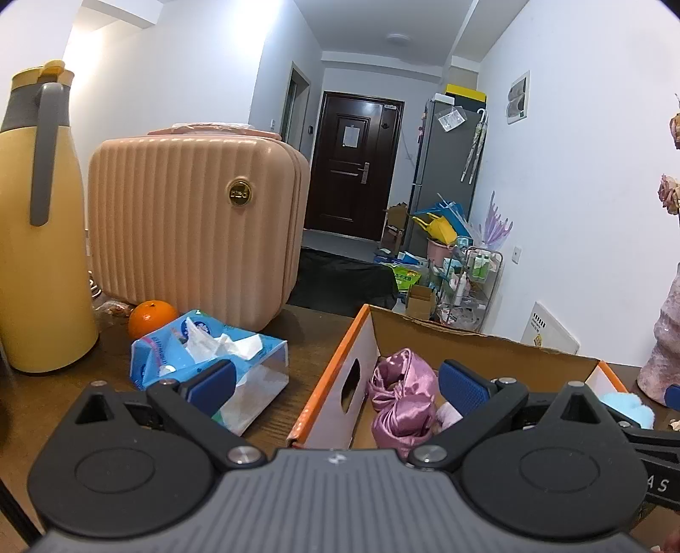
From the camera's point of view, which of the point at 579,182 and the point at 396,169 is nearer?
the point at 579,182

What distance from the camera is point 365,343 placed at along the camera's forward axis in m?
0.325

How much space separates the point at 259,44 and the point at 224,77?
0.413 meters

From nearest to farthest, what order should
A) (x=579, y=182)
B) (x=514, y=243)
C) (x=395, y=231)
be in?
(x=579, y=182)
(x=514, y=243)
(x=395, y=231)

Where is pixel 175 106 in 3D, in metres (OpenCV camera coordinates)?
(-1.467, -1.605, 2.264)

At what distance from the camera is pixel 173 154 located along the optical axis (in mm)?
300

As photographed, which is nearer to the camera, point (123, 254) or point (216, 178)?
point (216, 178)

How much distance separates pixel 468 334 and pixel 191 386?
31.5 centimetres

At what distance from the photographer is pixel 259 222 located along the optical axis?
317mm

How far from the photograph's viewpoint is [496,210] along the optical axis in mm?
2007

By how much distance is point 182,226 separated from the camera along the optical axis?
1.072 ft

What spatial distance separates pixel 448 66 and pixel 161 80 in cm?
308.6

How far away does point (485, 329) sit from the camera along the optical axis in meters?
1.862

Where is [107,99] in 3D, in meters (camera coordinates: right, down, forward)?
(-2.474, -1.978, 2.283)

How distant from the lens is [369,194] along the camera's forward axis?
4437mm

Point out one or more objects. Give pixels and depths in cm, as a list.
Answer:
- worktop [306, 340]: 40.4 cm

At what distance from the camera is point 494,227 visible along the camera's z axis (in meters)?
2.000

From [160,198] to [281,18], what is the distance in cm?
297.0
